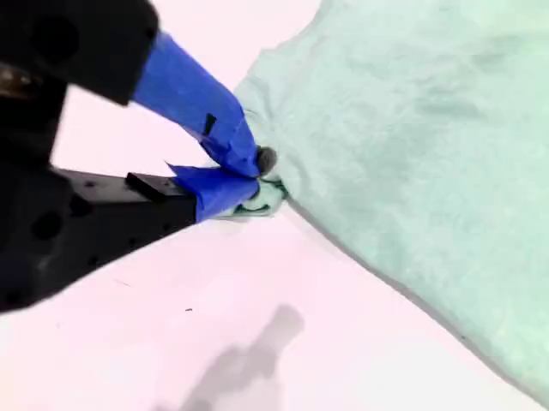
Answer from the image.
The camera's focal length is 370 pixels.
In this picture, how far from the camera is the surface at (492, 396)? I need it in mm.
124 mm
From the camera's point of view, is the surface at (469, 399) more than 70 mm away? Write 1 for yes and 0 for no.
1
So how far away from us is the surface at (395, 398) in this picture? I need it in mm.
136 mm
